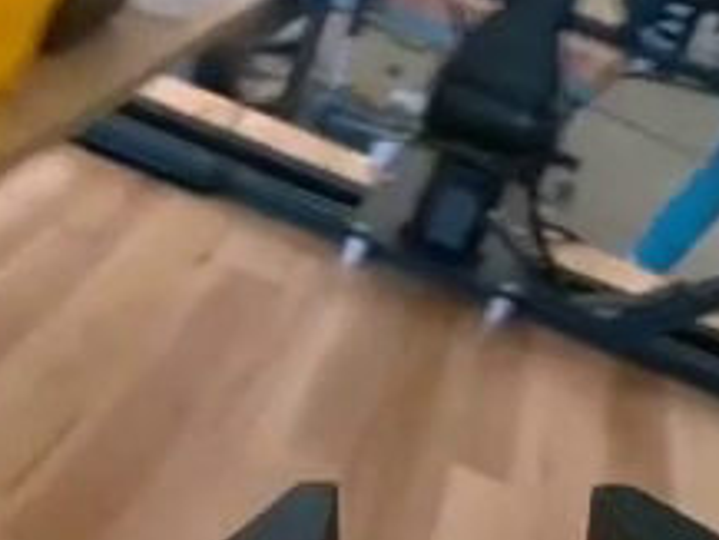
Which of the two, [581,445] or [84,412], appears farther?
[581,445]

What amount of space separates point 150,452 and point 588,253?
0.427 m

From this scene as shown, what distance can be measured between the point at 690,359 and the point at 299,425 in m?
0.329

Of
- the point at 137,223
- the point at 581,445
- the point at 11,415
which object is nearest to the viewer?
the point at 11,415

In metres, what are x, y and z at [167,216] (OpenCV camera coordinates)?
(-0.125, -0.033, 0.708)

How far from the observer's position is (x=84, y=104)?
1.452 ft

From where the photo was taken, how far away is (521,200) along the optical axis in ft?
2.453

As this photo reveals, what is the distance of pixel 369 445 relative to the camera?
0.559 metres

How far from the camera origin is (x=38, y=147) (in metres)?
0.408

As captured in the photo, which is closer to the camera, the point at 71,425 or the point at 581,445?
the point at 71,425

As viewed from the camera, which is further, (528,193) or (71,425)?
(528,193)

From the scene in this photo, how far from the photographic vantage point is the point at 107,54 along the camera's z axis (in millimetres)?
500

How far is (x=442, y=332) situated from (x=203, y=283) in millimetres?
157

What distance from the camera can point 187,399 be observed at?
0.542 metres

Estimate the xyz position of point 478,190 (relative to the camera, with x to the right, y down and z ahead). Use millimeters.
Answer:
(80, -52, 726)

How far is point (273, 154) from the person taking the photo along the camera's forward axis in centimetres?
81.4

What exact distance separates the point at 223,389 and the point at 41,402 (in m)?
0.098

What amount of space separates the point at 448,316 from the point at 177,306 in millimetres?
192

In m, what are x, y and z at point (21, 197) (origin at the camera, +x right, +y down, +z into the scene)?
(-0.206, -0.044, 0.666)

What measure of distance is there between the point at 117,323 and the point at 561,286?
0.324m

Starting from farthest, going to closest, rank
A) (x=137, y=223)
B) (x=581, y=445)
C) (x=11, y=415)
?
1. (x=137, y=223)
2. (x=581, y=445)
3. (x=11, y=415)

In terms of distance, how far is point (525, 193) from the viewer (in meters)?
0.737

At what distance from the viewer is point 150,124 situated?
2.557ft
